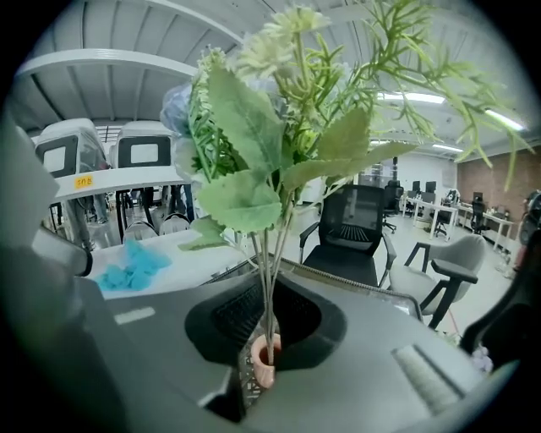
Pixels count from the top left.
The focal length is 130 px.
the spot at pixel (x=331, y=220) camera distance ... 38 inches
the spot at pixel (x=307, y=281) depth ... 15 inches
depth reading for the spot at pixel (x=221, y=205) ... 3 inches
depth reading for the spot at pixel (x=170, y=222) ... 35 inches
shallower of the spot at pixel (x=208, y=274) and the spot at pixel (x=223, y=210) ... the spot at pixel (x=223, y=210)
